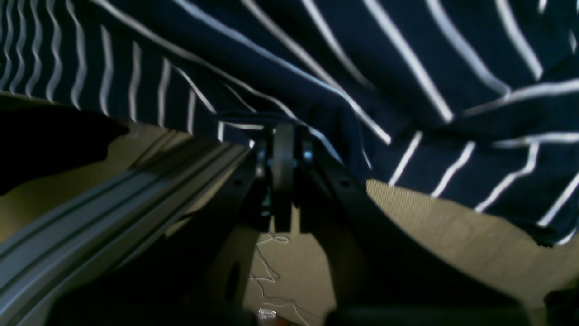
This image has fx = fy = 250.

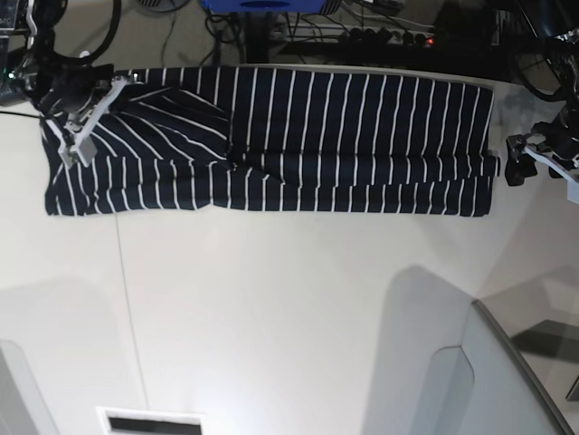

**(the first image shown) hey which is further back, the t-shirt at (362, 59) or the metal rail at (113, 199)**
metal rail

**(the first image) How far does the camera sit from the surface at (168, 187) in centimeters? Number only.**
26.4

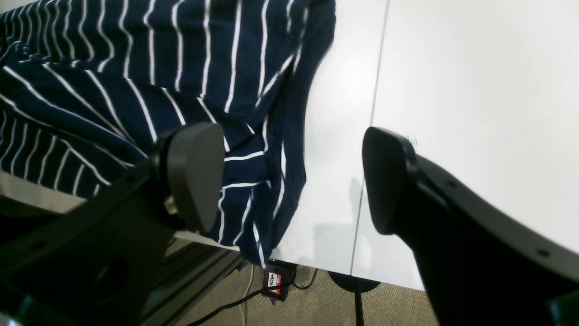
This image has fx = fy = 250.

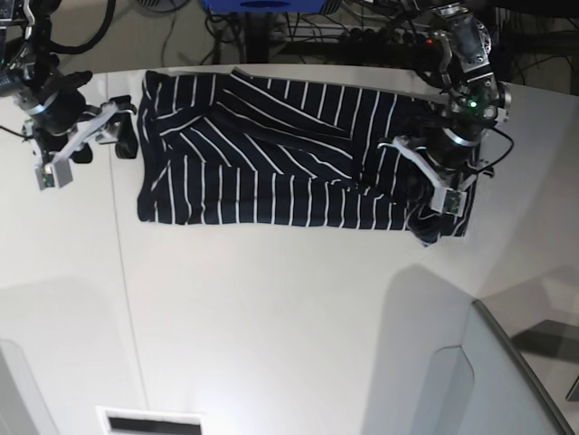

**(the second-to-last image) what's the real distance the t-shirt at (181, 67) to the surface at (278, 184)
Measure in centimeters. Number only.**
15.7

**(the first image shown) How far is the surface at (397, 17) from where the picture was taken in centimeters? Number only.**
14.0

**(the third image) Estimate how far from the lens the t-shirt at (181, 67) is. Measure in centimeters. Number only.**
25.3

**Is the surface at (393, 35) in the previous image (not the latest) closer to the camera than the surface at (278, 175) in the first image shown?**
no

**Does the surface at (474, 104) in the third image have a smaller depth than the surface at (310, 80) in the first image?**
no

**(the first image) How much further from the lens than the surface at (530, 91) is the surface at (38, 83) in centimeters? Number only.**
9.3

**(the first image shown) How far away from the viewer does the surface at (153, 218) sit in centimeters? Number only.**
23.6

